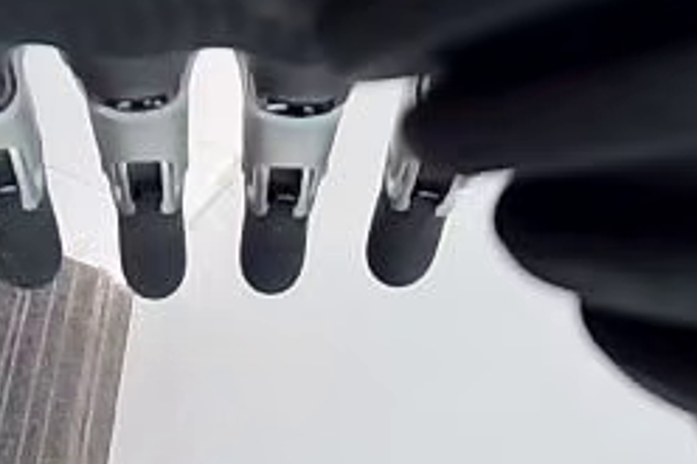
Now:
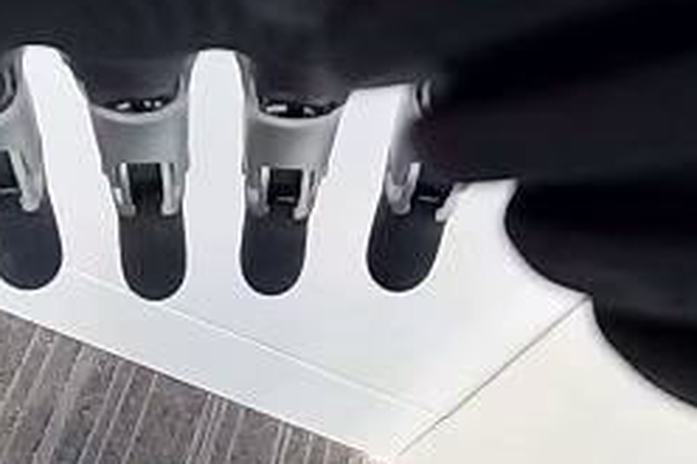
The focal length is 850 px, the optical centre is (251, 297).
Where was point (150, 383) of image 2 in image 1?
out of view
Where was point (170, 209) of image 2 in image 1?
on the gripper
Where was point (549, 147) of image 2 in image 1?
on the gripper
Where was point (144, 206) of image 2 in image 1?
on the gripper
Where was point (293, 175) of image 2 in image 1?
on the gripper
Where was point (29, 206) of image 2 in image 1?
on the gripper
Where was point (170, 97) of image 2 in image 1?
on the gripper
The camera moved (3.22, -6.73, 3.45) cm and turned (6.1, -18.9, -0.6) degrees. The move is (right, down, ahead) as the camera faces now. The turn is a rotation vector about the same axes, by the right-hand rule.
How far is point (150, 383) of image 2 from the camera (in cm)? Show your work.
Match in image 1: out of view, so can't triangulate
Depth: about 67.2 cm
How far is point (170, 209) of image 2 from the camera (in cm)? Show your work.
Match in image 1: it moves with the camera, so can't triangulate
Depth: about 16.1 cm
